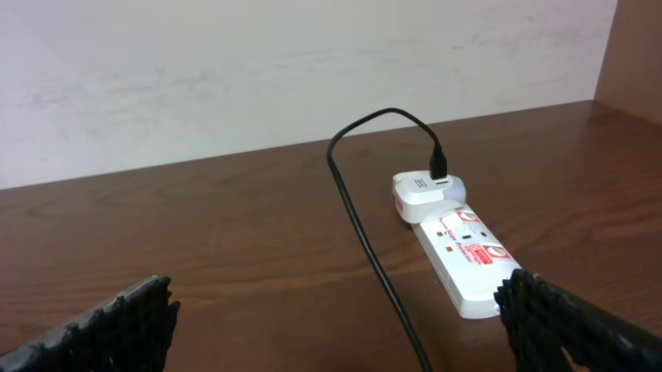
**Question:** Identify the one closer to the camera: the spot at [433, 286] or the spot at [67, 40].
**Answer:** spot at [433, 286]

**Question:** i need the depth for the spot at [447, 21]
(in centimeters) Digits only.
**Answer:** 55.0

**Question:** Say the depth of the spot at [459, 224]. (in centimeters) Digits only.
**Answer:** 33.1

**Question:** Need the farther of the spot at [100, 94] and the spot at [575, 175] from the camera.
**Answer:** spot at [100, 94]

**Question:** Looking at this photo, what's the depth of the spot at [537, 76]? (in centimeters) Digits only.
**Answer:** 61.2

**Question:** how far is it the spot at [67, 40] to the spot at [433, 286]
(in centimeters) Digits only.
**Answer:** 61.3

